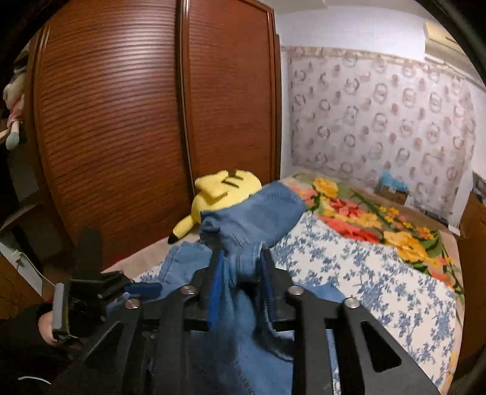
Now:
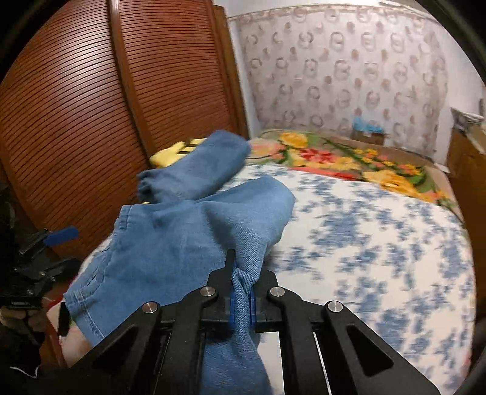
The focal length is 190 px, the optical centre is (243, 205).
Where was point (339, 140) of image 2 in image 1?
[366, 195]
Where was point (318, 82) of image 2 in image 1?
[355, 131]
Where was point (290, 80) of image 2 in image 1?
[330, 123]
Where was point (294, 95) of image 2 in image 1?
[330, 138]
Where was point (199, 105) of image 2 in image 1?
[245, 136]
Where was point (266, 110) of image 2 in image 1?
[301, 148]
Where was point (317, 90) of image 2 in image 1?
[353, 138]
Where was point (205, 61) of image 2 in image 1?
[258, 93]
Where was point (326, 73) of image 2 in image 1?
[365, 123]
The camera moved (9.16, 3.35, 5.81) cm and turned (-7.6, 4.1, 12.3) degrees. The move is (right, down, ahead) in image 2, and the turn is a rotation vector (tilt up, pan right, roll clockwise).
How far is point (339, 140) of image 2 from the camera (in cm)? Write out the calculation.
Same point in image 1: (366, 195)
Lens distortion: too large to triangulate
Depth ≈ 124.3 cm
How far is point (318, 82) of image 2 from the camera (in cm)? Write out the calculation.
Same point in image 1: (355, 131)
Lens distortion: too large to triangulate
Depth ≈ 157.2 cm
